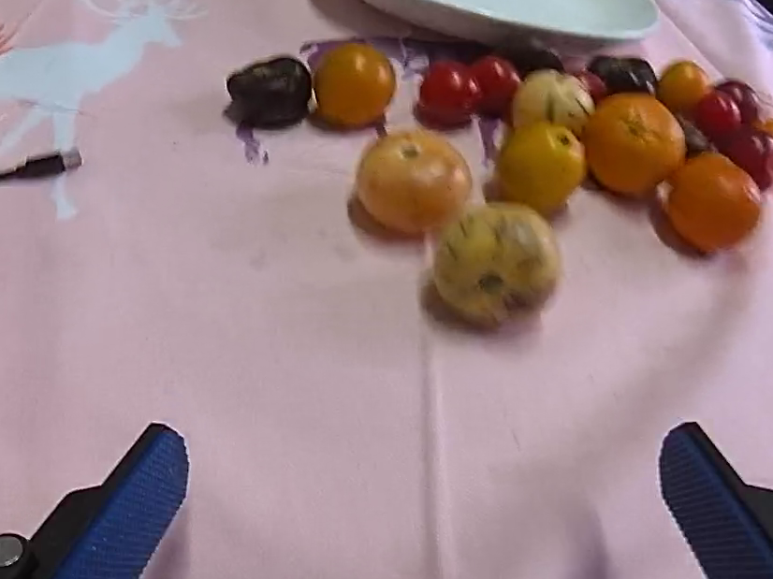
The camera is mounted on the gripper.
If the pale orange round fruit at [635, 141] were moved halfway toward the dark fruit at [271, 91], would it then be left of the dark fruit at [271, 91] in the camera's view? No.
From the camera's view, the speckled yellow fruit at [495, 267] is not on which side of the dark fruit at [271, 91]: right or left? Left.
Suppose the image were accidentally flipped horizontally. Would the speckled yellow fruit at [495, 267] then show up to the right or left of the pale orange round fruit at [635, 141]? Right.
